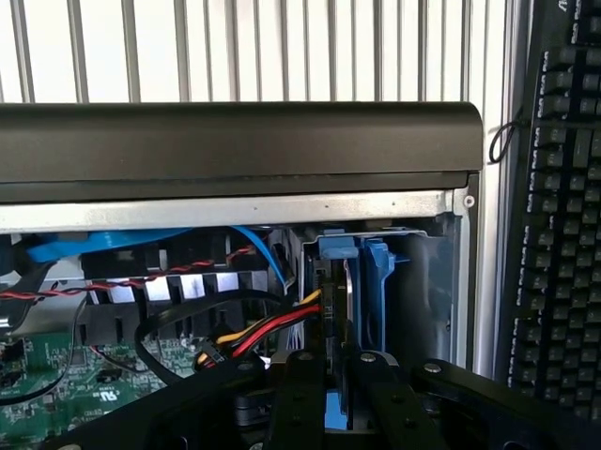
(1) Identify the one closer to the camera: the disk at [347, 302] or the keyboard at [563, 234].
Options: the keyboard | the disk
Solution: the disk
(2) Identify the one closer to the camera: the spot at pixel [83, 263] or the spot at pixel [138, 128].
Options: the spot at pixel [138, 128] | the spot at pixel [83, 263]
Solution: the spot at pixel [138, 128]
(3) Identify the one closer to the camera: the spot at pixel [201, 405] or the spot at pixel [513, 176].
Options: the spot at pixel [513, 176] | the spot at pixel [201, 405]
Solution: the spot at pixel [201, 405]
(4) Identify the one closer to the camera: the spot at pixel [446, 213] or the spot at pixel [589, 286].
Options: the spot at pixel [446, 213] | the spot at pixel [589, 286]
Solution: the spot at pixel [446, 213]
(5) Next, the distance between the spot at pixel [513, 176] and the keyboard at [563, 234].
Options: 66 millimetres | 266 millimetres | 133 millimetres
Solution: 66 millimetres
